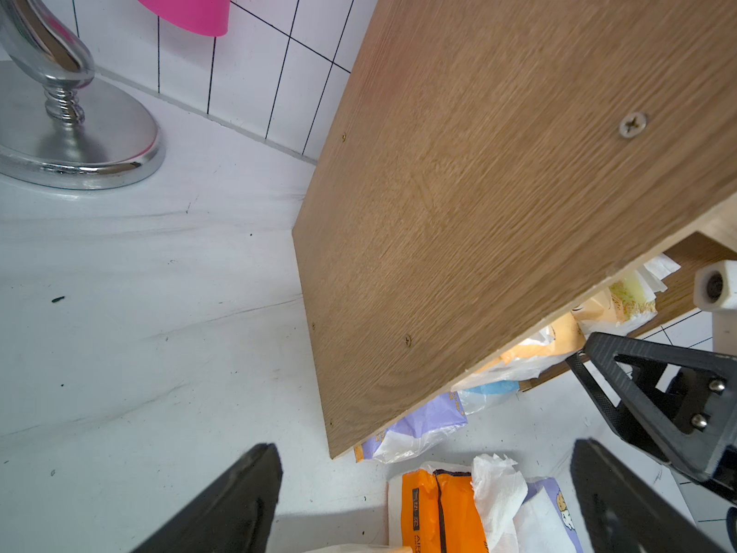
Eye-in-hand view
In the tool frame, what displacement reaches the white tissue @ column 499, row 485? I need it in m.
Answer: It's 0.076 meters to the right, 0.184 meters down and 0.100 meters forward.
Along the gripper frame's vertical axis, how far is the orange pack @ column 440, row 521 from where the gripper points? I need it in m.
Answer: The TCP, moving up or down in the gripper's own frame to center on the orange pack @ column 440, row 521, needs to go 0.193 meters down.
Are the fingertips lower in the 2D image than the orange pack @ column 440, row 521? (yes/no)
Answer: No.
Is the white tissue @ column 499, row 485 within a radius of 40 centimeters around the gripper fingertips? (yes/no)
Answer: Yes
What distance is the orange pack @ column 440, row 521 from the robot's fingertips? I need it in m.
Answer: 0.209 meters in a straight line.
